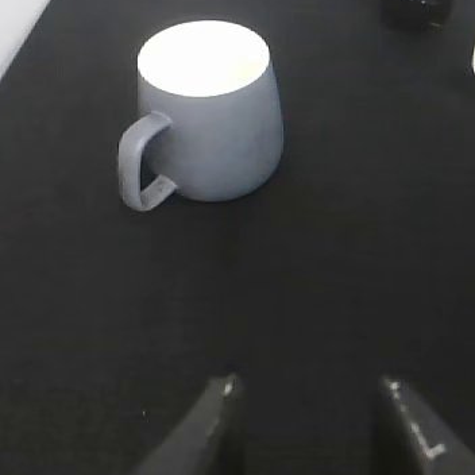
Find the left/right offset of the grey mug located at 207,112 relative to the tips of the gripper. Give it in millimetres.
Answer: Left by 49 mm
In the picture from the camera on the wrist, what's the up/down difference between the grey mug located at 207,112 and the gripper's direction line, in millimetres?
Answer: Up by 17 mm
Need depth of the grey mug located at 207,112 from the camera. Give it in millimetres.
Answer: Roughly 352 mm
